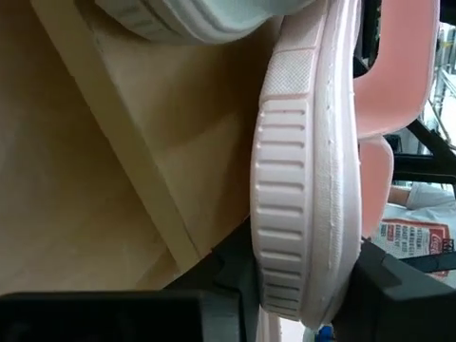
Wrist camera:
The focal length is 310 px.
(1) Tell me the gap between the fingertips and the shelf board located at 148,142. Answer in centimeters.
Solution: 5.6
